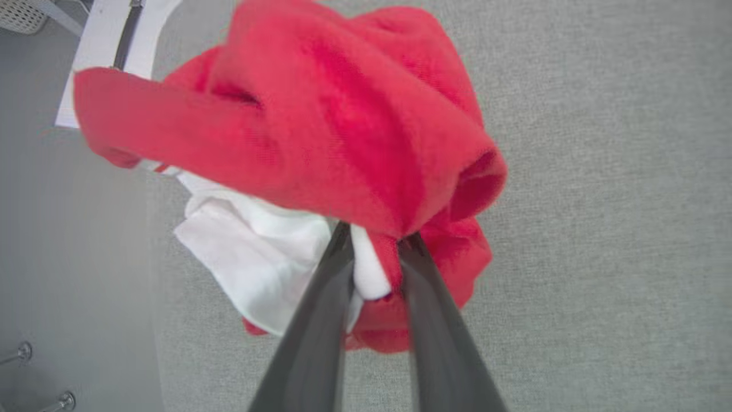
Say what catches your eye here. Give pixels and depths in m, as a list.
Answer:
- grey floor (69, 257): 0.666 m

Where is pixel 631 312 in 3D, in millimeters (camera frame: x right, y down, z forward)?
(139, 61, 141)

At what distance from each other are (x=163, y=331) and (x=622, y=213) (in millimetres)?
315

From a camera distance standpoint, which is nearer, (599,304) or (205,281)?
(599,304)

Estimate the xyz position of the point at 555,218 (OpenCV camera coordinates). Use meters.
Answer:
(0.103, 0.012, 0.151)

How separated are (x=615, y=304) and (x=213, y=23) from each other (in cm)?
33.6

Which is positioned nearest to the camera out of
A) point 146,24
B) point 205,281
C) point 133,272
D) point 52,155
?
point 205,281

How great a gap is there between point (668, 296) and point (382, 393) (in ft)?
0.537

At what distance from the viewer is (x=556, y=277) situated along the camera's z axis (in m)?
0.149

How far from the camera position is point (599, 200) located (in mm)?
147

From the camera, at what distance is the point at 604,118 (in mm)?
150

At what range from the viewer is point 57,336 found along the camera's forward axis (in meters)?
0.646

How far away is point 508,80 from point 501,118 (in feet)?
0.076

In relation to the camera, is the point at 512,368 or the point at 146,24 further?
the point at 146,24

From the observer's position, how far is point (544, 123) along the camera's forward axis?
0.511 ft

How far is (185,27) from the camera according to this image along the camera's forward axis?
0.239m

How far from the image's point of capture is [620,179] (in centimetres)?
14.6

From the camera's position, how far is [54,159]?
707 mm
